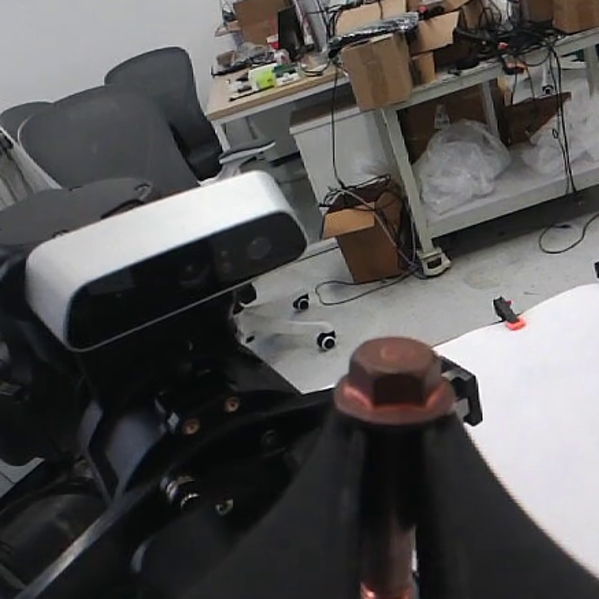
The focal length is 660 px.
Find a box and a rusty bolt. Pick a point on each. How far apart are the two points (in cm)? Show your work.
Box: pixel (376, 62), depth ~ 234.7 cm
Rusty bolt: pixel (394, 387), depth ~ 10.6 cm
Difference across the image ~ 78.5 cm
Depth difference = 234.7 - 10.6 = 224.1 cm
Distance = sqrt(difference across the image**2 + depth difference**2) = sqrt(78.5**2 + 224.1**2) = 237.5 cm
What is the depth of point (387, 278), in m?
2.903
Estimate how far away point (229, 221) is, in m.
0.176
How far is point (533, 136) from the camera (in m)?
2.995
